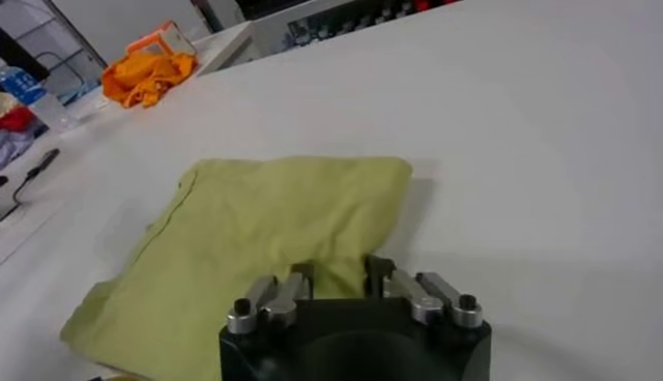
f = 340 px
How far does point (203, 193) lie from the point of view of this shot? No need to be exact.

Around 37cm.

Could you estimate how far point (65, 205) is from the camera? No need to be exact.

Around 55cm.

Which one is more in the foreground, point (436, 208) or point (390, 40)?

Point (436, 208).

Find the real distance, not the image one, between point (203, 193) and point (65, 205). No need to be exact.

Around 35cm.

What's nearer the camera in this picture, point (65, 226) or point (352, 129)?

Point (352, 129).

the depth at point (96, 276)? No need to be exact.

Around 37cm.

